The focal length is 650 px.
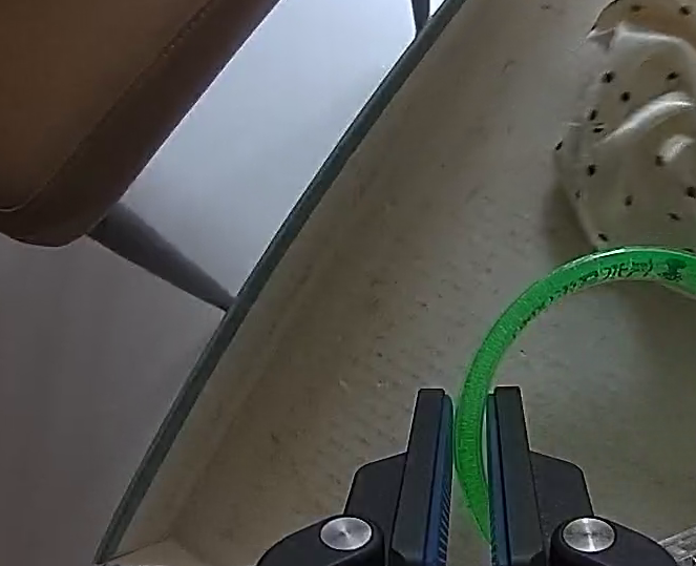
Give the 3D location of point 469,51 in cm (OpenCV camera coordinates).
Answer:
(3.0, -5.9, 15.6)

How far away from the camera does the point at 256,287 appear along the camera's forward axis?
5.07 inches

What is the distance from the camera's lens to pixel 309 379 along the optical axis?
156 mm

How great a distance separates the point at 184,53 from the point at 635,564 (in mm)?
345

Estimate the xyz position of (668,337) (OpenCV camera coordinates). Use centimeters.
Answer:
(7.7, 1.4, 14.4)

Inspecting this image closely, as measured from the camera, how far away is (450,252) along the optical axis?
0.157 m

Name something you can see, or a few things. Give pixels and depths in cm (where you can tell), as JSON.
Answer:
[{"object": "green bangle", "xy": [675, 301]}, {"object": "tray", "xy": [360, 175], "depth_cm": 14.2}]

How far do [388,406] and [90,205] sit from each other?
0.268 m

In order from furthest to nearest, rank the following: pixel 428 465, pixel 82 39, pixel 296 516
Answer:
pixel 82 39 > pixel 296 516 > pixel 428 465

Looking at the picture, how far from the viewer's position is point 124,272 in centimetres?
79.8

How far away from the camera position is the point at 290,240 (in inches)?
5.11

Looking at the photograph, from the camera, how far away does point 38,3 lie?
0.350 m

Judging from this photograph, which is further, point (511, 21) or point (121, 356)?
point (121, 356)

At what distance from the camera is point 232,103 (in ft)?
2.696

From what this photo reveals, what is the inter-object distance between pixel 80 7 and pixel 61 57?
0.034 m

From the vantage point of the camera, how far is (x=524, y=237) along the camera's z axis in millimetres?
155

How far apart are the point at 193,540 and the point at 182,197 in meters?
0.697

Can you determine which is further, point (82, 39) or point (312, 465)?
point (82, 39)
